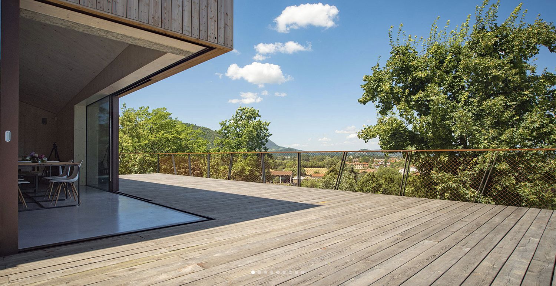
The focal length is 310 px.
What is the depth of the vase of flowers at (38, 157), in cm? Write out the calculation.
Opposite edges: (29, 157), (46, 158)
Real size ≈ 30.2 cm
Size in pixels = √((46 − 29)² + (158 − 157)²) = 17 px
Distance = focal length × real size ÷ size in pixels = 310 × 30.2 ÷ 17 = 550.7 cm
